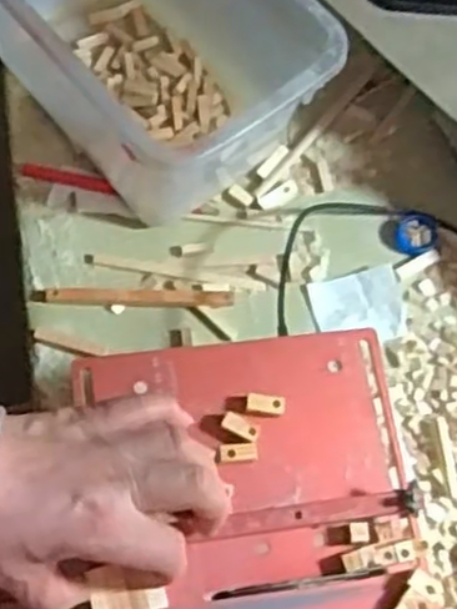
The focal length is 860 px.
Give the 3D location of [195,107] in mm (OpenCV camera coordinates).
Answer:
(-27, -162, 700)

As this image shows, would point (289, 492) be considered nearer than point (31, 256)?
Yes

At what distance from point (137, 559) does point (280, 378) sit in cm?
15.8

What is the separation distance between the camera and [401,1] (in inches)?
26.55

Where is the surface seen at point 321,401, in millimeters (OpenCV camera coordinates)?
(57, 59, 537)

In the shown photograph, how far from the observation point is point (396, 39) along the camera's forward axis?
2.184 feet

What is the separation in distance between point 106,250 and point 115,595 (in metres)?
0.290

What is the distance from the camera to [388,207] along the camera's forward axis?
0.715m

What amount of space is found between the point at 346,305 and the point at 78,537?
1.140ft

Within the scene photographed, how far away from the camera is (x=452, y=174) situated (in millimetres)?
736

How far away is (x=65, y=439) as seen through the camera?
43.9cm

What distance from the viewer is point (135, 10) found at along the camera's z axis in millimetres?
742

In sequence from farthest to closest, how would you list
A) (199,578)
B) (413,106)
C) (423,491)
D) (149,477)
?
(413,106) > (423,491) > (199,578) > (149,477)

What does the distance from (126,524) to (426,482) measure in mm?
300

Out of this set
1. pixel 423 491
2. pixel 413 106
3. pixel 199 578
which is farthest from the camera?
pixel 413 106

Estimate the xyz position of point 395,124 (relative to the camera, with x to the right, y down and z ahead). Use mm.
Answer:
(143, -156, 742)

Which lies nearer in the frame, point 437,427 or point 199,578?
point 199,578

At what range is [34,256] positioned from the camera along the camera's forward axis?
0.666m

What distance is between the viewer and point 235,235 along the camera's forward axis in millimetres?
696

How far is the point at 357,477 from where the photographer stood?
52.3cm

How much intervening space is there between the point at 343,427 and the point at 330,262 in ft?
0.653

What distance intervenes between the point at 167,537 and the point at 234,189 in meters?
0.339

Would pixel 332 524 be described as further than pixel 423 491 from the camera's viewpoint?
No
